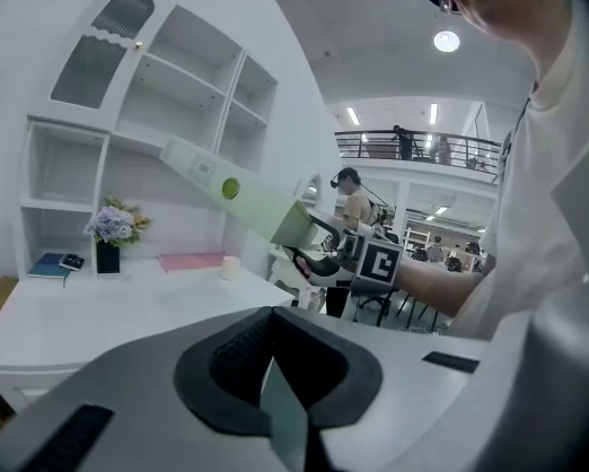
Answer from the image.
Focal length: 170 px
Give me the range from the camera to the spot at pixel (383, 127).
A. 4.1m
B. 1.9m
A
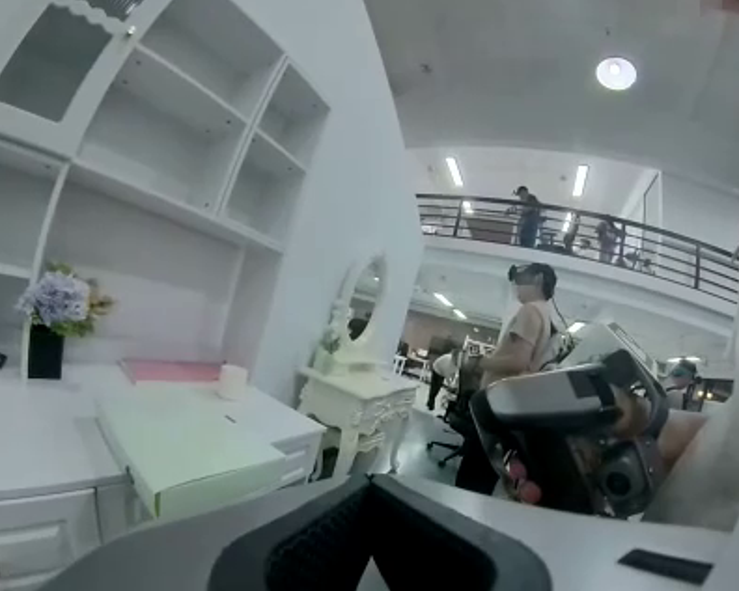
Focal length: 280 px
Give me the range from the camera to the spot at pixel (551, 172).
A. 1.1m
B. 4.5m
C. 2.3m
B
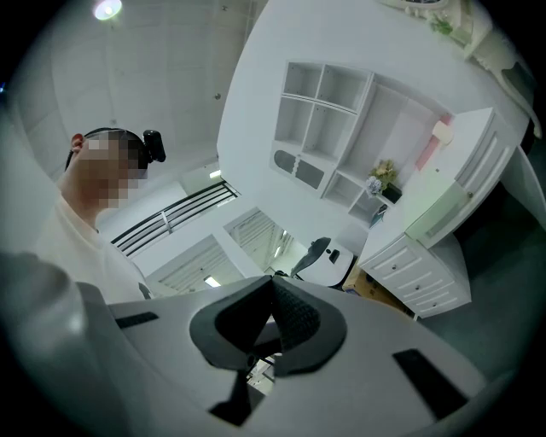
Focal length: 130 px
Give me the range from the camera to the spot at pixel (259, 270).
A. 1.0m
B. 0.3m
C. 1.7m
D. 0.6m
C
